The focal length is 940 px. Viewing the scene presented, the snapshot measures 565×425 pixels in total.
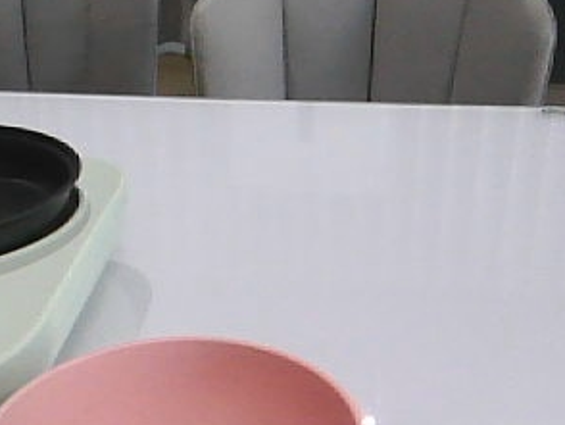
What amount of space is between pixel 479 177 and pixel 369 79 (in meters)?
0.657

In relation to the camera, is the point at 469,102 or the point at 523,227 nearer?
the point at 523,227

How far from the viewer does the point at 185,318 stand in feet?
1.711

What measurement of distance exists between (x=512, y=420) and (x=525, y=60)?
851 mm

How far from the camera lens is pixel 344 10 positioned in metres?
1.345

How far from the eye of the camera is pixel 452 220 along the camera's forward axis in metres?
0.654

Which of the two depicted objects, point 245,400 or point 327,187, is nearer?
point 245,400

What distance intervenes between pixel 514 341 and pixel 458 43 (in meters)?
0.857

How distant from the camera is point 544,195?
0.697 meters

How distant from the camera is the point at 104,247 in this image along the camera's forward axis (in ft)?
1.654

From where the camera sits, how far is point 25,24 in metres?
1.786

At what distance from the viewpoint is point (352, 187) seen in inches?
27.91

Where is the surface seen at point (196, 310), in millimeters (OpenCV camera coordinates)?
(-48, 55, 531)

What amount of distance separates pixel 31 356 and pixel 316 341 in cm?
16.6

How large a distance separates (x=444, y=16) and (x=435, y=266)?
31.01 inches

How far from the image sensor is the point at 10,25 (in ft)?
5.816

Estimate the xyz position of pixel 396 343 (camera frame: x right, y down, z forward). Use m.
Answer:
(0.061, 0.070, 0.501)

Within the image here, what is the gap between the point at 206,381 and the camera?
1.261 ft

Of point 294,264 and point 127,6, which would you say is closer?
point 294,264

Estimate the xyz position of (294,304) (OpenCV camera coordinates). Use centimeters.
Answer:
(0.7, 5.3, 53.8)

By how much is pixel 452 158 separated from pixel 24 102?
404 mm

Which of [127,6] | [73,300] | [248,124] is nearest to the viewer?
[73,300]

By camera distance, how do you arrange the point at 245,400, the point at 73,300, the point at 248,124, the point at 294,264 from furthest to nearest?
the point at 248,124, the point at 294,264, the point at 73,300, the point at 245,400
